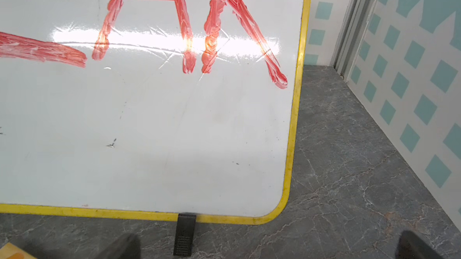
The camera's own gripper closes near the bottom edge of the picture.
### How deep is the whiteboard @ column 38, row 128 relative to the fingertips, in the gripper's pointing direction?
I'd say 100 mm.

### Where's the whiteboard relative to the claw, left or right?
Left, as far as I can tell.

